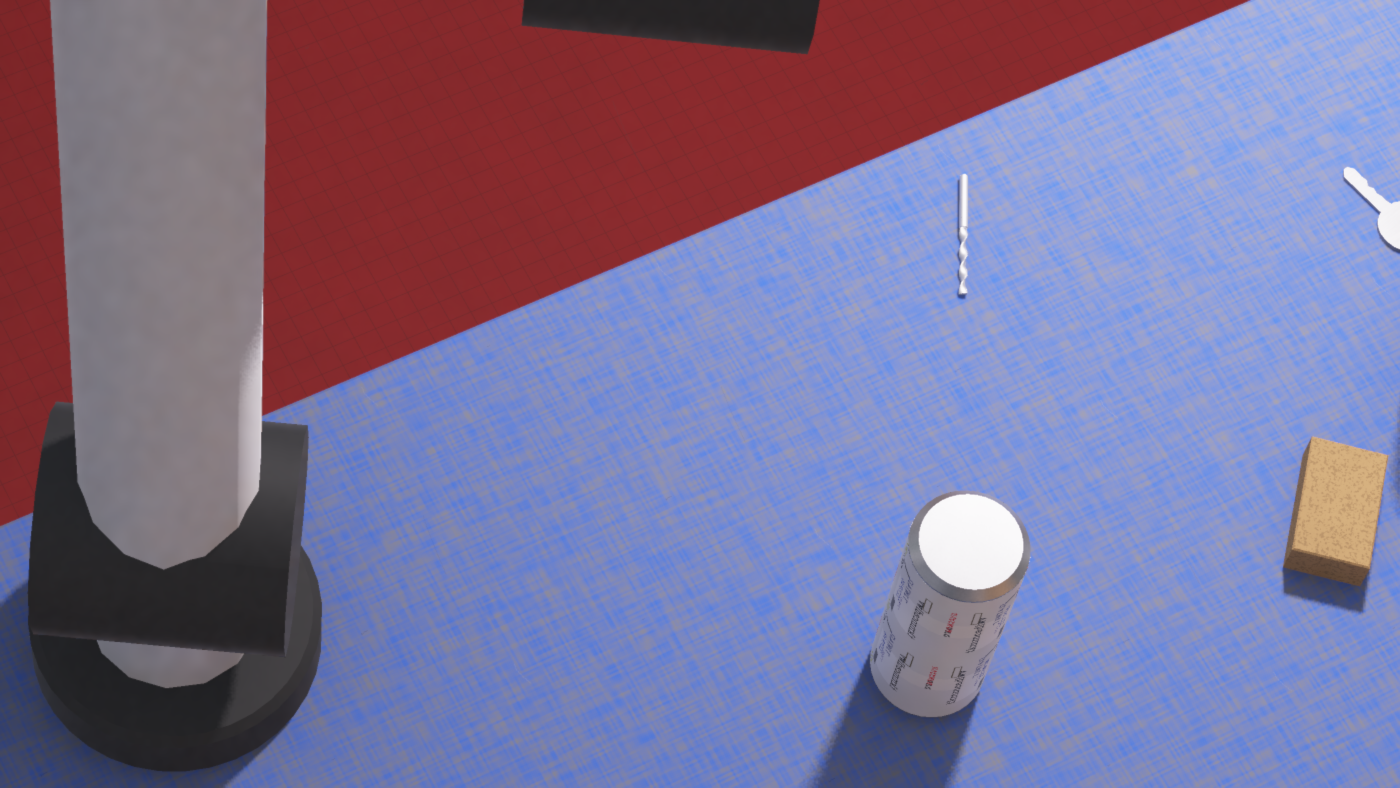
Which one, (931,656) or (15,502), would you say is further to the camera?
(15,502)

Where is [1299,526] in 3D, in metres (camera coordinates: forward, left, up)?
(1.846, -0.279, -0.062)

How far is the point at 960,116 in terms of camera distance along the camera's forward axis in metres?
2.82

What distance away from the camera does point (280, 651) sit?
167.5 cm

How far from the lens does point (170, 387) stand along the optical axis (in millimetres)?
1530

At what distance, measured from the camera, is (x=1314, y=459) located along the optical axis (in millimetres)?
1863

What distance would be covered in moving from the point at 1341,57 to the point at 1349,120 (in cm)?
3.7

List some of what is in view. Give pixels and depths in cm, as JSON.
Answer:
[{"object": "can", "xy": [949, 603], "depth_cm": 169.5}]

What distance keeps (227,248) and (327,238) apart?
1.26 metres

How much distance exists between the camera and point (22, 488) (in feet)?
8.58

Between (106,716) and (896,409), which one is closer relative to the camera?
(106,716)

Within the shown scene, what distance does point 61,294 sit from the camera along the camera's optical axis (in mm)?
2684

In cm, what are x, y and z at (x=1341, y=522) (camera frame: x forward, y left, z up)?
(184.9, -29.9, -6.0)

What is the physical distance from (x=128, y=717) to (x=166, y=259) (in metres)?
0.34

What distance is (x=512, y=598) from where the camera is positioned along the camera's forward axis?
5.952 ft

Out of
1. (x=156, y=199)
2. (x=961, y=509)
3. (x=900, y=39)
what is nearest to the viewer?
(x=156, y=199)

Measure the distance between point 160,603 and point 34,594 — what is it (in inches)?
2.05

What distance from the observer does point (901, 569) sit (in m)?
1.72
